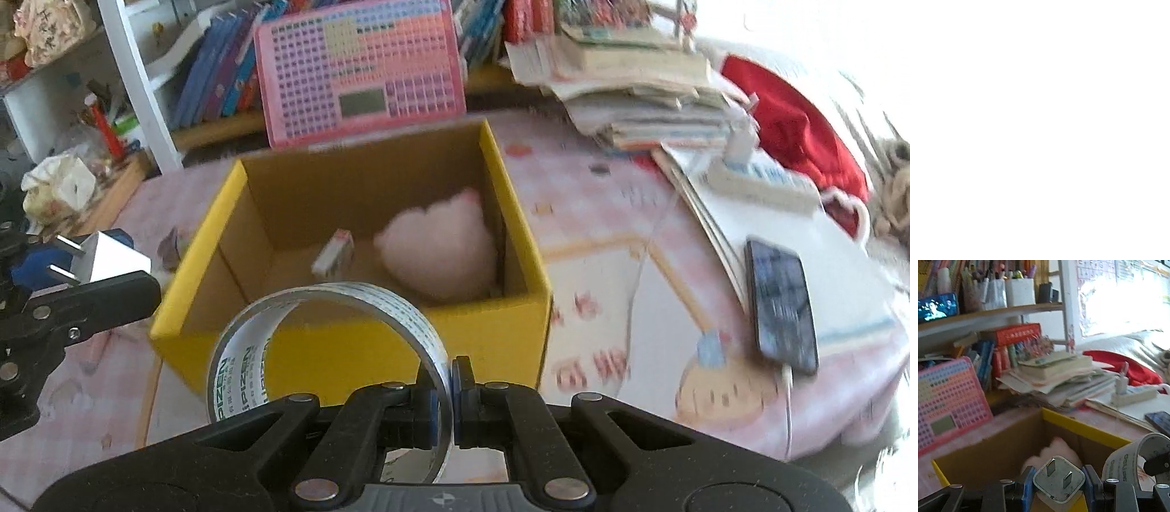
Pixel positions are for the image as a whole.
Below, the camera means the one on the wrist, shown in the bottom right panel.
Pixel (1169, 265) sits 243.7 centimeters from the camera.
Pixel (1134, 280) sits 180.7 centimeters from the camera.
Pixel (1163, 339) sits 189.0 centimeters from the camera.
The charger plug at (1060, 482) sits 12.2 centimeters from the camera.
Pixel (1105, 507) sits 8.8 centimeters from the camera.
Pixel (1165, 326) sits 247.6 centimeters from the camera.
